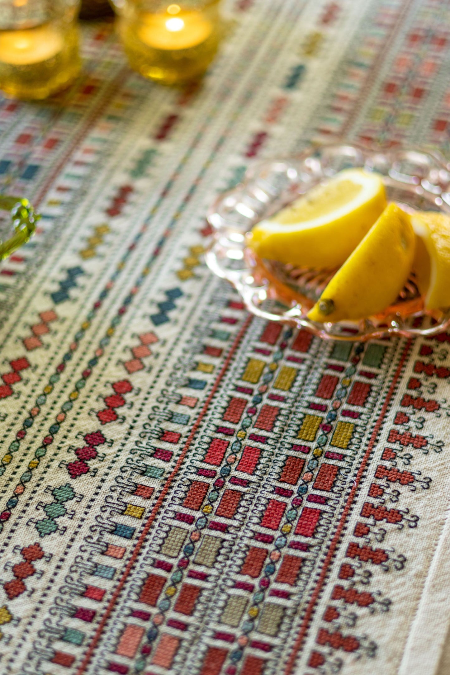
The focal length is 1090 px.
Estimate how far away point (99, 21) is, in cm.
63.4
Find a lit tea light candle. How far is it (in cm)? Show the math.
Pixel: (175, 29)
Endpoints: (138, 31), (212, 27)
Size in pixels = √((212 - 138)² + (31 - 27)²) = 74 px
Real size ≈ 3.9 cm
Depth = focal length × real size / size in pixels = 1090 × 3.9 / 74 = 57.4 cm
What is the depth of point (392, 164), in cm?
52.5
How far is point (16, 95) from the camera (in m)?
0.584
